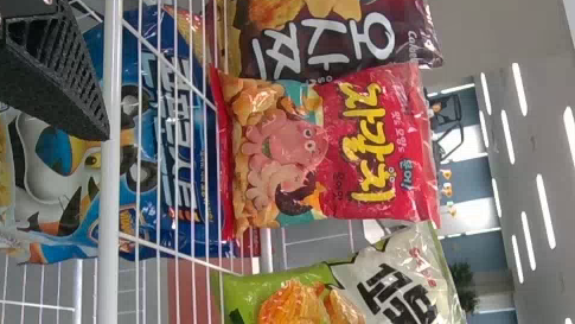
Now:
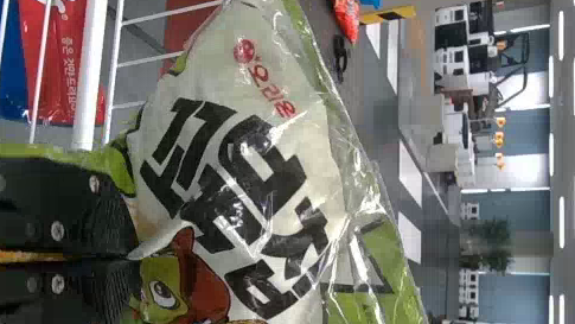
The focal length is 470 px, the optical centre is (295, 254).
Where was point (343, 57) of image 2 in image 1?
hidden
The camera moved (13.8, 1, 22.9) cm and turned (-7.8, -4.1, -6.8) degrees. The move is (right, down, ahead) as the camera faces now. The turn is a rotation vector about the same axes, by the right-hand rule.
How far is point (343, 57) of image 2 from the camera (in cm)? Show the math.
Same point in image 1: hidden, so can't triangulate
Depth ≈ 127.8 cm
